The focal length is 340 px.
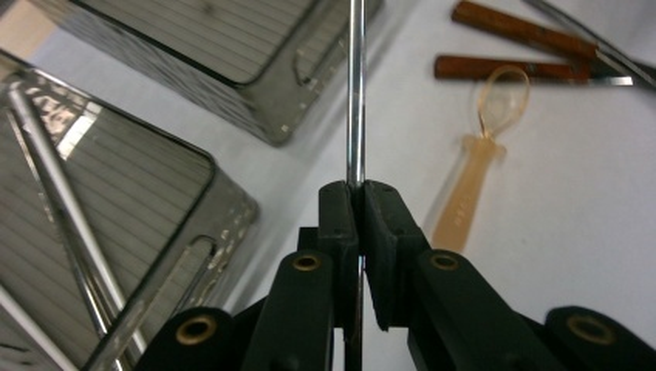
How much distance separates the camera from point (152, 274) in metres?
0.141

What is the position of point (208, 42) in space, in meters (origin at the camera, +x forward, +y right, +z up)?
(0.269, -0.096, 0.116)

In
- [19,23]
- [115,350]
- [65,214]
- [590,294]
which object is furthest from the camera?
[19,23]

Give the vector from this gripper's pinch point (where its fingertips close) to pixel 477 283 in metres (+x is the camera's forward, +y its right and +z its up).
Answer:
(-0.053, 0.018, -0.010)

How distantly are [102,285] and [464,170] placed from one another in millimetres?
245

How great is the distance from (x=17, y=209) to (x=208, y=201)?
0.191 meters

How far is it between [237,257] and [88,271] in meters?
0.101

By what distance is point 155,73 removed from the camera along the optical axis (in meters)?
0.241

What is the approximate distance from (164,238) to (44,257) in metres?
0.087

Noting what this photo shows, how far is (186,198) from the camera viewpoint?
230 mm

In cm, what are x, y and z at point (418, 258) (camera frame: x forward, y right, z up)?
(6.8, 1.8, -1.5)

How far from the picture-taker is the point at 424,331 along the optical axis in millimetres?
65

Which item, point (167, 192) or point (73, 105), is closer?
point (167, 192)

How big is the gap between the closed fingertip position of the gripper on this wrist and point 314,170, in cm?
11.7

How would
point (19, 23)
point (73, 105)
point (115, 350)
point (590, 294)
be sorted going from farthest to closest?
point (19, 23) > point (73, 105) > point (590, 294) > point (115, 350)

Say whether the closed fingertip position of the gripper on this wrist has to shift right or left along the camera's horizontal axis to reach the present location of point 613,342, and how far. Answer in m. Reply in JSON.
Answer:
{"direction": "right", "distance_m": 0.034}

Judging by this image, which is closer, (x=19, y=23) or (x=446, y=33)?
(x=446, y=33)

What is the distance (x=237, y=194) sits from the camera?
181 millimetres

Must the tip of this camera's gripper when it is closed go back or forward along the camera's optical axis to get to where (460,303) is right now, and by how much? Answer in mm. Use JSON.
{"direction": "back", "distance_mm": 58}

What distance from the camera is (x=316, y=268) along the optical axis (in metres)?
0.065

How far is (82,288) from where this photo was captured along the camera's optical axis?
21.8cm

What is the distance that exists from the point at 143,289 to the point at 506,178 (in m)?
0.209

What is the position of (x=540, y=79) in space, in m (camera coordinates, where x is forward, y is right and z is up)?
(0.220, 0.141, 0.070)

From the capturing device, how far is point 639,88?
8.59 inches

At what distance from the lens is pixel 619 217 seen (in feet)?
0.645

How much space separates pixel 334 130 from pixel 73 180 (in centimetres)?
19.5
